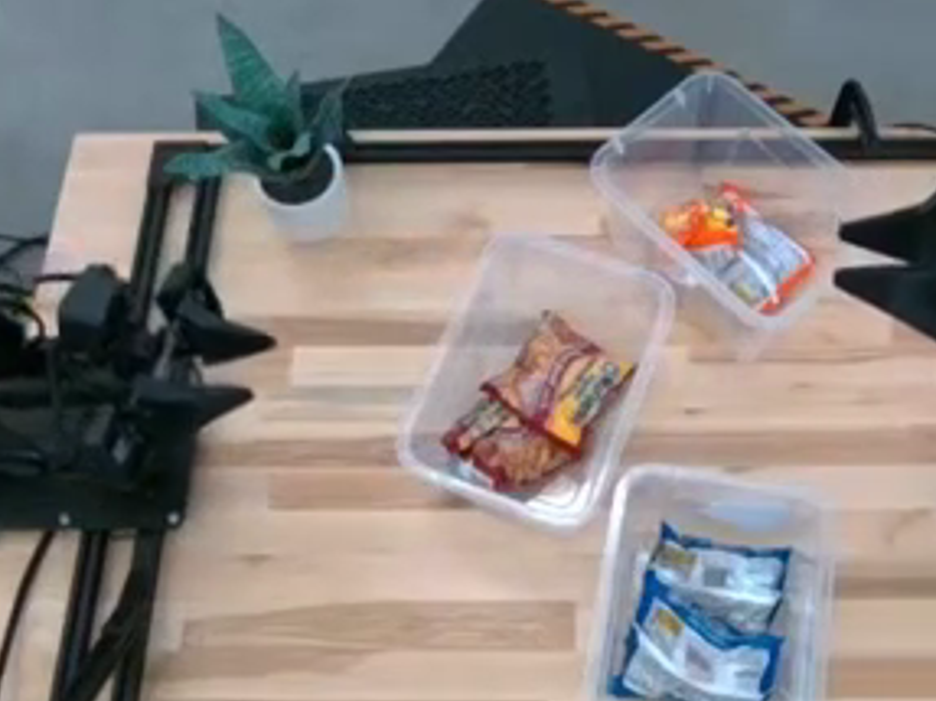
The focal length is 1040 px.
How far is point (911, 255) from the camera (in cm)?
69.2
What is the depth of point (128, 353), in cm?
75.6
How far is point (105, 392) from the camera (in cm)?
74.8
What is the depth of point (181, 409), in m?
0.736
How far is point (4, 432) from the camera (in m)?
0.915
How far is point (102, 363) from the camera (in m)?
0.739
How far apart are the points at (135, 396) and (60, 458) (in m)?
0.240
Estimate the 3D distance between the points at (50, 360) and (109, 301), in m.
0.079
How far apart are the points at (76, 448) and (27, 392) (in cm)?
10.7
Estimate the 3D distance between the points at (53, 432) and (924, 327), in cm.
72.7
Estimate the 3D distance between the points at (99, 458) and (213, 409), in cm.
8.1
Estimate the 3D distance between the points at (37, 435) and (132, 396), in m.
0.269
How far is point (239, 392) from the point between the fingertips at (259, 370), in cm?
2.8
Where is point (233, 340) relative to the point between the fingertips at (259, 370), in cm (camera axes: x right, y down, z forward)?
-2.6, -2.0, 2.0
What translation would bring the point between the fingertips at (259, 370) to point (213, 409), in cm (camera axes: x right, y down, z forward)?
-2.7, 2.6, -1.8
